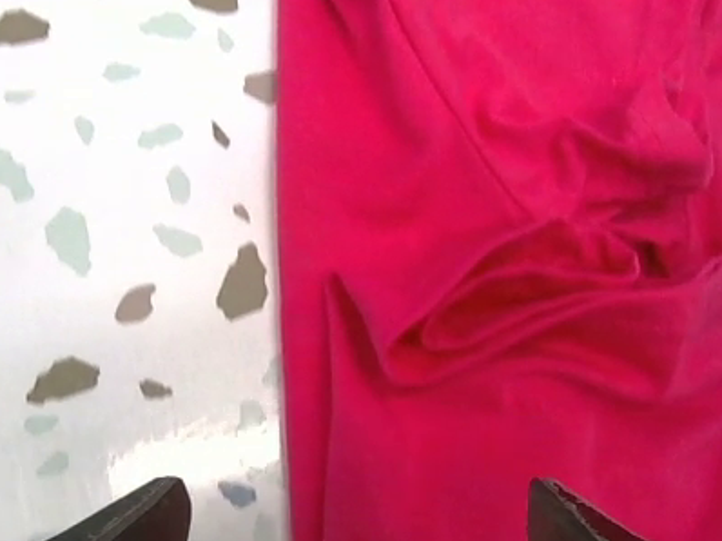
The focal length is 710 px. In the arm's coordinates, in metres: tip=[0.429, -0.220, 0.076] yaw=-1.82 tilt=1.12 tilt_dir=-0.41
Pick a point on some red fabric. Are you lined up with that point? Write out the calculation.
Red fabric: at (557, 271)
Where the gripper would land if lowered vertically: (294, 512)
Offset right in the image: about 0.067 m
Offset up in the image: about 0.069 m
Image right, in the arm's axes = (cos(yaw), sin(yaw)) = (cos(-1.82), sin(-1.82)) = (-0.247, -0.969)
Image up, in the arm's axes = (-sin(yaw), cos(yaw)) = (0.969, -0.247)
Move = offset right * image right + offset up * image up = 0.067 * (-0.247, -0.969) + 0.069 * (0.969, -0.247) = (0.050, -0.082) m
Goal = tip + move = (0.429, -0.220) + (0.050, -0.082) = (0.479, -0.302) m
Length of the move = sqrt(0.050^2 + (-0.082)^2) = 0.096 m
Lined up (within 0.02 m)? 0.096 >= 0.02, so no
